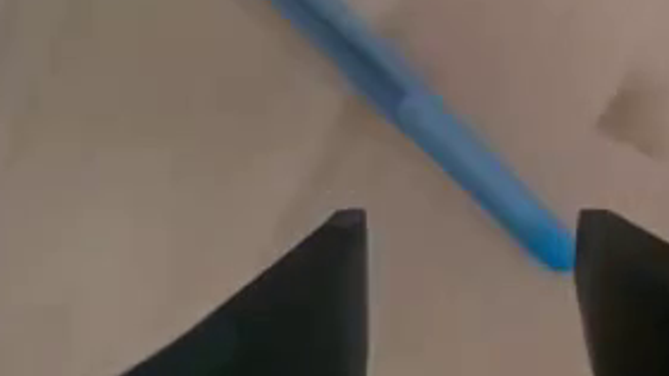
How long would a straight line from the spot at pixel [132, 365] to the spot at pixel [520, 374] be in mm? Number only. 112
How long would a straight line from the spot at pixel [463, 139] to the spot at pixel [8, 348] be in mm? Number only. 86
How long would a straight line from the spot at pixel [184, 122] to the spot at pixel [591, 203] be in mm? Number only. 79
